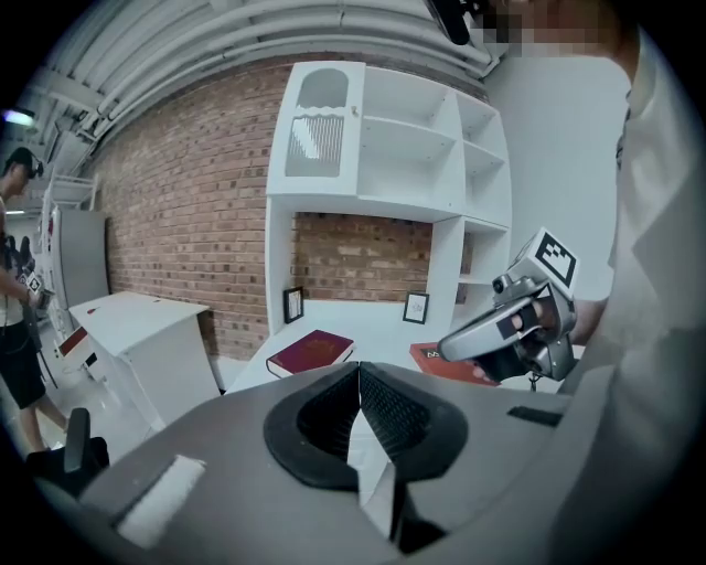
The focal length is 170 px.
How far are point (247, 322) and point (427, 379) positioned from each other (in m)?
1.08

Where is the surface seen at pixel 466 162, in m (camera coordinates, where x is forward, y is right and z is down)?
(0.637, 0.552, -0.577)

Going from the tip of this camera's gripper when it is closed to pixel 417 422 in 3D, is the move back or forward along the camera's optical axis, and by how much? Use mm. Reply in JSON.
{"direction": "back", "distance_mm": 55}

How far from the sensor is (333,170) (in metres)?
0.48

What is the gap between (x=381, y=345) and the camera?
0.59 meters

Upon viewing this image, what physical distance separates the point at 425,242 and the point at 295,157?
74.3cm

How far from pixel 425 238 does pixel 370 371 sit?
0.90 metres

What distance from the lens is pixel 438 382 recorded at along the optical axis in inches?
2.83

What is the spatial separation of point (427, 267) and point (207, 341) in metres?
1.50

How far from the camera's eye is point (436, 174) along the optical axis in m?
0.68

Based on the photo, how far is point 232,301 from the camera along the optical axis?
0.86 metres

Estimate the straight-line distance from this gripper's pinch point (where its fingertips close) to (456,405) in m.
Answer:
0.07

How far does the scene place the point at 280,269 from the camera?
0.65 m

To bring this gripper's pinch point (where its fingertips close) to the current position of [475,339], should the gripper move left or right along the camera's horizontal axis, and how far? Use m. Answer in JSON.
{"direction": "right", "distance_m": 0.111}

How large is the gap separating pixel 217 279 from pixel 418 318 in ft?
3.77

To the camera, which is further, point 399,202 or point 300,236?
point 300,236

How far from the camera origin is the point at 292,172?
1.568 ft

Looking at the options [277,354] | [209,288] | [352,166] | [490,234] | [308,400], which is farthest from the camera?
[209,288]

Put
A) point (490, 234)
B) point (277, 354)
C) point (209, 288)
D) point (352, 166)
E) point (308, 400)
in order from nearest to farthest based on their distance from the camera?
point (308, 400)
point (277, 354)
point (352, 166)
point (490, 234)
point (209, 288)

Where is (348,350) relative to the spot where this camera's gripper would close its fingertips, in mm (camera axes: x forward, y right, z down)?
(383, -29, 170)

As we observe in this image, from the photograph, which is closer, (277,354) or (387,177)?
(277,354)

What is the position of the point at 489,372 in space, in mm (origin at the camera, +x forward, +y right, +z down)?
(142, 150, 105)

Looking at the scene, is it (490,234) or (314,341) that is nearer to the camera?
(314,341)

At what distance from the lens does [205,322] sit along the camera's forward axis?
2.831 feet

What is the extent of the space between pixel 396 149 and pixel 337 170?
389 mm

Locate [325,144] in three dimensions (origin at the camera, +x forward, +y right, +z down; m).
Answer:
(0.470, -0.098, -0.457)

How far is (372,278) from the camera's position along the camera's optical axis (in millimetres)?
888
